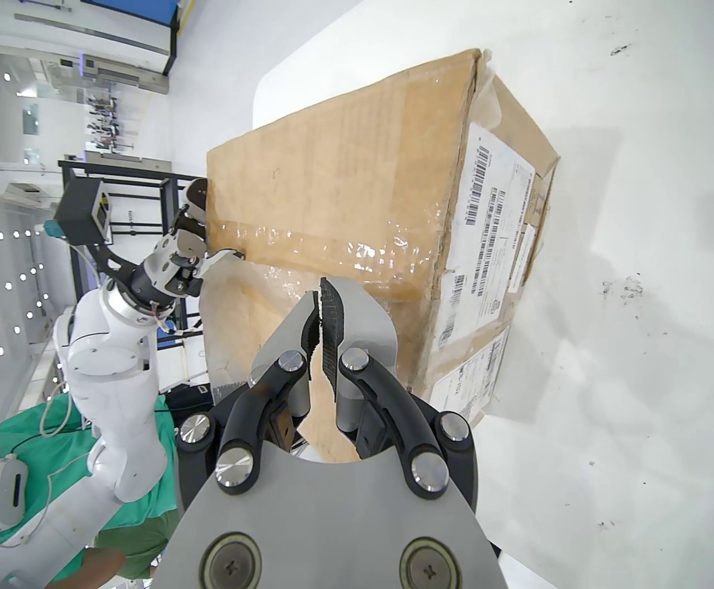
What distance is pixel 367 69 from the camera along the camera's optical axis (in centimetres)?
32.2

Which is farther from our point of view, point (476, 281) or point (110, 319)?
point (110, 319)

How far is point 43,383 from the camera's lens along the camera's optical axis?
3998 millimetres

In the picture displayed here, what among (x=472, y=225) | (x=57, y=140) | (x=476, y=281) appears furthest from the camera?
(x=57, y=140)

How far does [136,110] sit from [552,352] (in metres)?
5.51

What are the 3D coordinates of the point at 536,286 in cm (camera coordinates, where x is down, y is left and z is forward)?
(-0.1, -16.5, 21.6)

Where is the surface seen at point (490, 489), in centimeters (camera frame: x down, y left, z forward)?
(20.3, -15.2, 25.6)

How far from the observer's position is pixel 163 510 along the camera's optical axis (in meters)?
0.68

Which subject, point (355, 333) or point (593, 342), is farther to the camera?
point (593, 342)

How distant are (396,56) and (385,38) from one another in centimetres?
3.3

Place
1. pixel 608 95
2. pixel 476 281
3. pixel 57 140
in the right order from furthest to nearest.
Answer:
pixel 57 140
pixel 608 95
pixel 476 281

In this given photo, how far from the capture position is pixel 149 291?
0.30m

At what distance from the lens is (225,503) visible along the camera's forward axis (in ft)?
0.17

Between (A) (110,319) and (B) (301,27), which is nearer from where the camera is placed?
(A) (110,319)

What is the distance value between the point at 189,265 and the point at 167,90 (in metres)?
5.09

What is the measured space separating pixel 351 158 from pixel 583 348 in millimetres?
223

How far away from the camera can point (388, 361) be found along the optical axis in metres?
0.10

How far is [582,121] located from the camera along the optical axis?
0.18m

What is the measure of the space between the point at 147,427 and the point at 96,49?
5029 millimetres

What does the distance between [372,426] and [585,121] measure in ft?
0.84

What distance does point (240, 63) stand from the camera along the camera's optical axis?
2.06 meters

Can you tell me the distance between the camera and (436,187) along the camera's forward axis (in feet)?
0.35

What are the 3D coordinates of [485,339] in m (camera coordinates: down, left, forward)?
(0.036, -0.099, 0.180)
